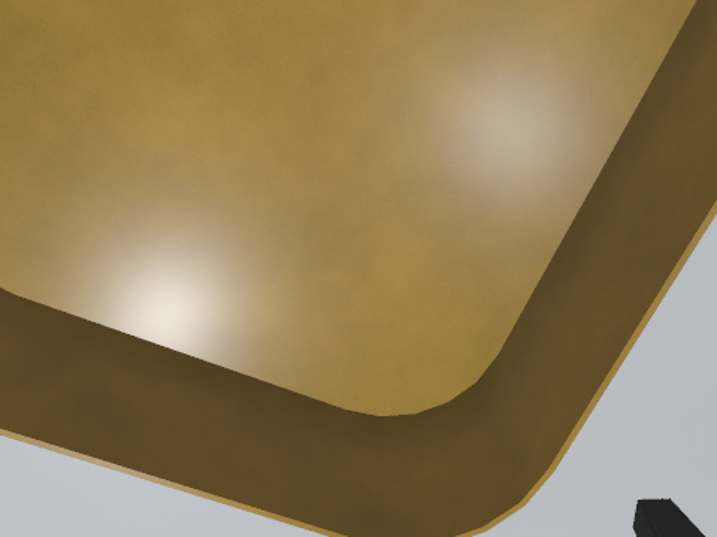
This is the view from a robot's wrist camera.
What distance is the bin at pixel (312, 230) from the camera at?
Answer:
About 30.1 cm.
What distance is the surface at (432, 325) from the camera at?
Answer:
About 31.9 cm.
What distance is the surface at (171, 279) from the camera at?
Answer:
About 30.7 cm.
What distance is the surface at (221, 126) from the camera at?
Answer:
About 28.4 cm.
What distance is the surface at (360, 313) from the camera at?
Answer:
About 31.6 cm.
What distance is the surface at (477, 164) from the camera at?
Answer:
About 29.3 cm.
